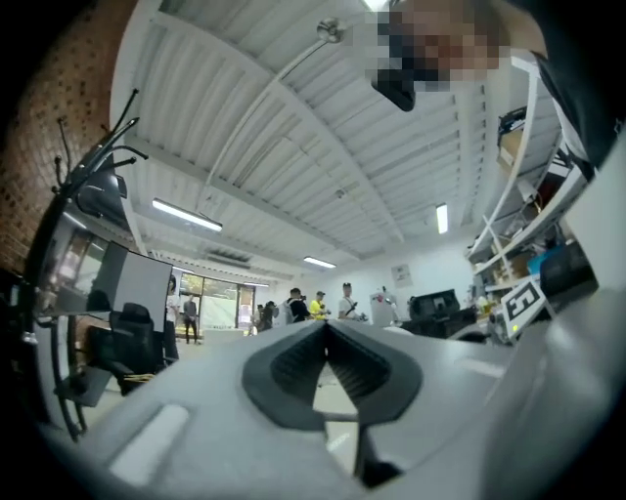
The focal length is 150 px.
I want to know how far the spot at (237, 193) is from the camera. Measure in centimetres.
Somewhere near 182.4 centimetres.

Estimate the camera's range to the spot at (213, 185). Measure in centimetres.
Approximately 157.8 centimetres.

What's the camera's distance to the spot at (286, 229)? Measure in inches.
It's roughly 112.7 inches from the lens.

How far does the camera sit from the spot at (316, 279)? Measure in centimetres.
Around 483.8 centimetres.

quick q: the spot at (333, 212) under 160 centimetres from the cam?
no

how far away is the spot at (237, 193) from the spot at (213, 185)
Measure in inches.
Best guess: 13.3 inches.

